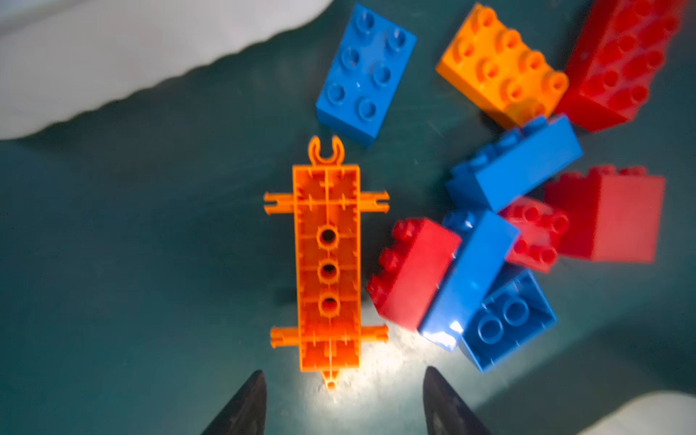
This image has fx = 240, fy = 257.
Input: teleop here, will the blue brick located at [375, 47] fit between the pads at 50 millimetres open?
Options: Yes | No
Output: Yes
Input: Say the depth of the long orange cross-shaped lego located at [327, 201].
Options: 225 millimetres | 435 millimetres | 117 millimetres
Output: 117 millimetres
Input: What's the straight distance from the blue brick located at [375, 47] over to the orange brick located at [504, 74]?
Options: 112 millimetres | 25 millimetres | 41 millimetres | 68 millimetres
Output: 68 millimetres
